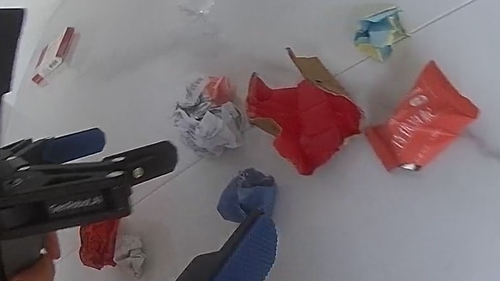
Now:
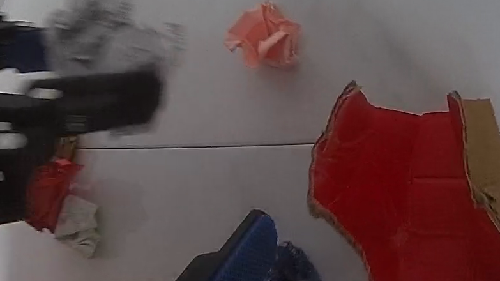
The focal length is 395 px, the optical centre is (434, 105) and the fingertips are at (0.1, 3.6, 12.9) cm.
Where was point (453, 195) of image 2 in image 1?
[322, 111]
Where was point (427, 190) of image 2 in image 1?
[310, 114]
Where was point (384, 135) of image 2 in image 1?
[281, 99]
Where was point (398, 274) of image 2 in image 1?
[304, 152]
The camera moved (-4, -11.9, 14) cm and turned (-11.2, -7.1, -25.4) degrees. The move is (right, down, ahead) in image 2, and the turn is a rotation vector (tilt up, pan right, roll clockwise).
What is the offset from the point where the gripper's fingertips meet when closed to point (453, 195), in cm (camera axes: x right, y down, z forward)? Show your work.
In image 1: (322, 111)
Lens distortion: small
Corrected for the turn = (322, 111) rotated by (11.2, 7.1, 25.4) degrees = (395, -2)
Shift in y = -2 − 195 = -197 px
Pixels from centre = -2 − 105 = -107 px
Depth = (focal length × move down − pixels from centre × move ahead) / shift = (395 × (-11.9) − (-107) × 14) / (-197) = (-4700.5 − (-1498)) / (-197) = -3202.5 / (-197) = 16.3 cm
Right of the camera = (x − centre x) × depth / focal length = (453 − 434) × 16.3 / 395 = 0.8 cm
Down from the camera = (y − centre y) × depth / focal length = (195 − 105) × 16.3 / 395 = 3.7 cm
Offset = (right, down, depth) − fingertips = (0.8, 3.7, 16.3) − (0.1, 3.6, 12.9) = (0.7, 0.1, 3.4) cm
Between the fingers? no
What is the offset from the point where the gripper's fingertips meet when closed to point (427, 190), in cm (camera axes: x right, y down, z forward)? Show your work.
In image 1: (310, 114)
Lens distortion: small
Corrected for the turn = (310, 114) rotated by (11.2, 7.1, 25.4) degrees = (383, -4)
Shift in y = -4 − 190 = -194 px
Pixels from centre = -4 − 105 = -109 px
Depth = (focal length × move down − pixels from centre × move ahead) / shift = (395 × (-11.9) − (-109) × 14) / (-194) = (-4700.5 − (-1526)) / (-194) = -3174.5 / (-194) = 16.4 cm
Right of the camera = (x − centre x) × depth / focal length = (427 − 434) × 16.4 / 395 = -0.3 cm
Down from the camera = (y − centre y) × depth / focal length = (190 − 105) × 16.4 / 395 = 3.5 cm
Offset = (right, down, depth) − fingertips = (-0.3, 3.5, 16.4) − (0.1, 3.6, 12.9) = (-0.4, -0.1, 3.5) cm
Between the fingers? no
